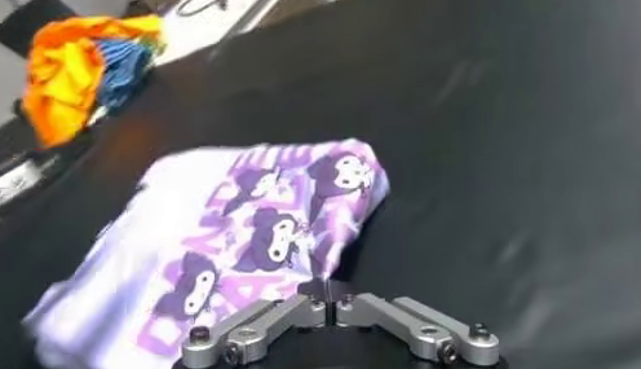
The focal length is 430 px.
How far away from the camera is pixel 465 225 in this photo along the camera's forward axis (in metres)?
0.237

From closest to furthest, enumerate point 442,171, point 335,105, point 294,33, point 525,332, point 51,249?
1. point 525,332
2. point 442,171
3. point 335,105
4. point 51,249
5. point 294,33

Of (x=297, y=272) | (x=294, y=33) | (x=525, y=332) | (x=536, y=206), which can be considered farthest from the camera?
(x=294, y=33)

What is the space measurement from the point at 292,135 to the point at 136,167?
0.299 meters

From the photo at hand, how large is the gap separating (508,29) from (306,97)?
204 millimetres

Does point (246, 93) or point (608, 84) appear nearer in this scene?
point (608, 84)

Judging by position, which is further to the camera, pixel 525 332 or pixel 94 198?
pixel 94 198

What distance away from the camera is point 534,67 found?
0.297 m

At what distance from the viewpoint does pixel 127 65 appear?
0.840m

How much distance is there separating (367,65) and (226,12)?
2.594 feet

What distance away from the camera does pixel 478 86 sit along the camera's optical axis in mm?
316

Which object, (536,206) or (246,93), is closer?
(536,206)

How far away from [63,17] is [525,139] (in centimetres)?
150.1

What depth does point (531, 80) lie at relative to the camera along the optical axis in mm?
290

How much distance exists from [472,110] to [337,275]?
0.150 meters

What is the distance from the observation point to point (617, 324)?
16.6cm

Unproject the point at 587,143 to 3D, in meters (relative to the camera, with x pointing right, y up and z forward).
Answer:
(0.143, 0.022, 0.232)

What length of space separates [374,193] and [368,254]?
0.039m

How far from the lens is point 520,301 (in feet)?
0.628

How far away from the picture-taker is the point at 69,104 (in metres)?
0.825

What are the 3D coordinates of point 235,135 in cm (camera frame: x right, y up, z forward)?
(-9.9, 5.7, 49.3)

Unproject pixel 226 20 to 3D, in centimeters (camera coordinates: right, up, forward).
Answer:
(-23.1, 40.4, 103.7)

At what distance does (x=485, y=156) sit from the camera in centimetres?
26.5
